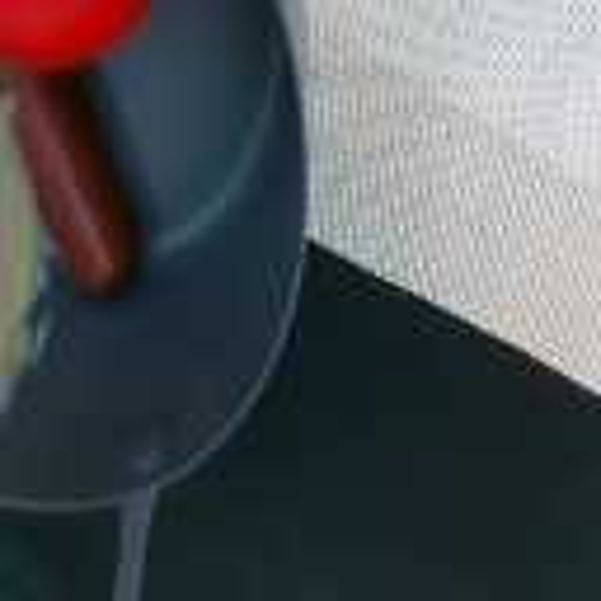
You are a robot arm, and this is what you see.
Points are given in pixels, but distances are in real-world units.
* **Distance (the spot at pixel <401, 119>, the spot at pixel <133, 293>):** 8.6 cm
* **the spot at pixel <434, 237> distance from lens:** 16.4 cm
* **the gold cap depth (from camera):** not in this picture
